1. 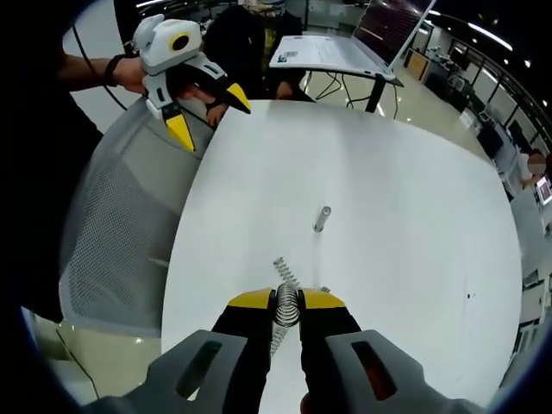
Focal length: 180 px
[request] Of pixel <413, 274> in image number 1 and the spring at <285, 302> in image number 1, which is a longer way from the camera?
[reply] pixel <413, 274> in image number 1
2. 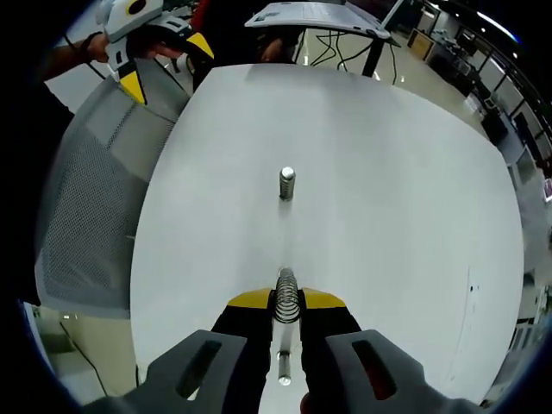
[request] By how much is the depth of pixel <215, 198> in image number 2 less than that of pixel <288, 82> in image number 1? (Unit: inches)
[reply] 20.2
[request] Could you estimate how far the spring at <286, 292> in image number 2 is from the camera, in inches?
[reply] 4.6
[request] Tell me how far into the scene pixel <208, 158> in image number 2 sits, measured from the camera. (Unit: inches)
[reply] 9.6
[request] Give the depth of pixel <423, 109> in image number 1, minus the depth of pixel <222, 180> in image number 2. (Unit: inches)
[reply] 66.4
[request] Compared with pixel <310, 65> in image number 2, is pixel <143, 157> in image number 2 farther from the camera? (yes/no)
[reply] No.
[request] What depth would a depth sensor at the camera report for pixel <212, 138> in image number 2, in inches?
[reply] 10.1
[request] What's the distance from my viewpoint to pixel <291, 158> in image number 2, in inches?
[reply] 9.6
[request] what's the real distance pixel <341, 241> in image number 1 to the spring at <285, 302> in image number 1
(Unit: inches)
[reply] 7.1
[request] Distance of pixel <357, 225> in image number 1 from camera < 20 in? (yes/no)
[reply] Yes.
